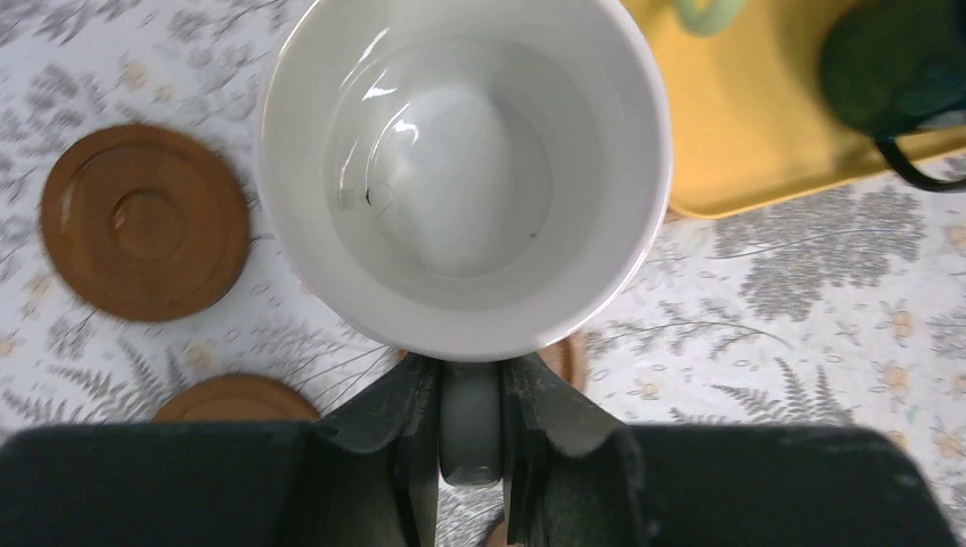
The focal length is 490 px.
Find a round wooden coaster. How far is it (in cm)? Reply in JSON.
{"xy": [142, 202], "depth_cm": 26.9}
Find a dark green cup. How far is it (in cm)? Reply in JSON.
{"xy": [893, 50], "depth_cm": 23.7}
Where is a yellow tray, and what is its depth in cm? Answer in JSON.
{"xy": [766, 150], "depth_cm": 28.6}
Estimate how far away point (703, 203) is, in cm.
28.6
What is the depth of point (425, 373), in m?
0.108
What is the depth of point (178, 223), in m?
0.270
